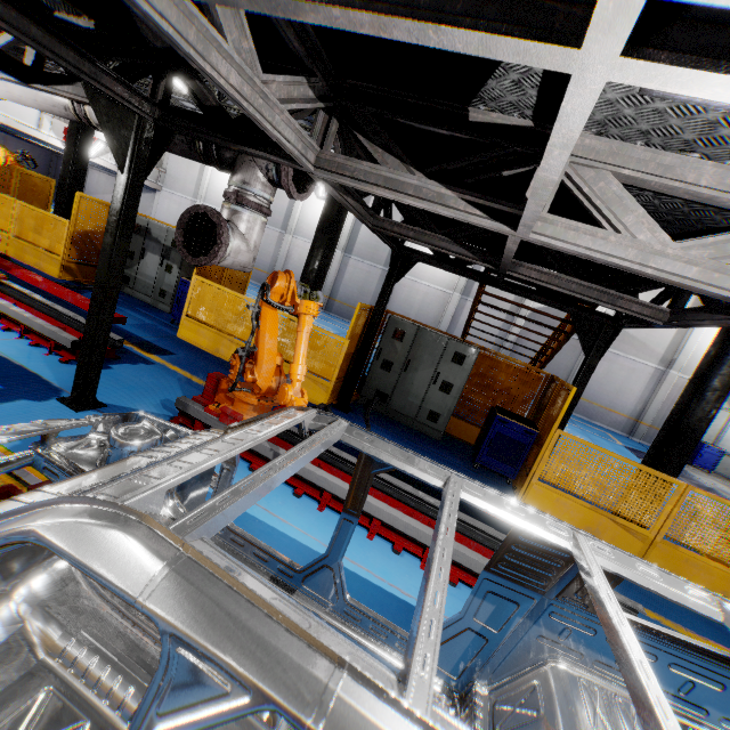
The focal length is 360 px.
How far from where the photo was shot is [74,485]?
5.42 ft

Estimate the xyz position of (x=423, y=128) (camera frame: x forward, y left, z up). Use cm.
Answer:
(312, -50, 203)

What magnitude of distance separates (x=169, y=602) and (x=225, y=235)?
3.44 metres

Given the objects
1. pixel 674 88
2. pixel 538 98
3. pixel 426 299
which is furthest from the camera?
pixel 426 299

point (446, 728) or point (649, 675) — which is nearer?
point (446, 728)

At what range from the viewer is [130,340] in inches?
283

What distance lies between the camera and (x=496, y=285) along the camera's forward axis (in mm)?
6402

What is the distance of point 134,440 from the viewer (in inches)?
97.8

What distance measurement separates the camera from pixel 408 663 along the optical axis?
0.83m

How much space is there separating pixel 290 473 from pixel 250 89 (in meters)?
2.53

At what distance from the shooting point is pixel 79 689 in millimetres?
1729

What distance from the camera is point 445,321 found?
22.2 meters

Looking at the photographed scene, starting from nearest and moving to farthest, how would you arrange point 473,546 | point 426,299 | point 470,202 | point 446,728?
1. point 446,728
2. point 470,202
3. point 473,546
4. point 426,299

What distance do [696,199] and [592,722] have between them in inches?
131

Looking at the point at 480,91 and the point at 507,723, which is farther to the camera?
the point at 480,91

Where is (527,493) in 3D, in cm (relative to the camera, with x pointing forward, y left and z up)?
(643, -286, -226)

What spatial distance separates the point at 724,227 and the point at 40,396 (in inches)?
293

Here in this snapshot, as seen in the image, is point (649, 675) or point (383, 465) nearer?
point (649, 675)

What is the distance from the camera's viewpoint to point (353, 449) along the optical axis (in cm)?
611

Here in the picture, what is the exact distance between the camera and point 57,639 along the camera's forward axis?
1829 mm

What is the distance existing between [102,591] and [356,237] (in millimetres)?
23624

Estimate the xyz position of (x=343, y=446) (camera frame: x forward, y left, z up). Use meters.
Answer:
(6.11, 0.35, -1.37)

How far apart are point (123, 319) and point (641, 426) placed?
23587 mm
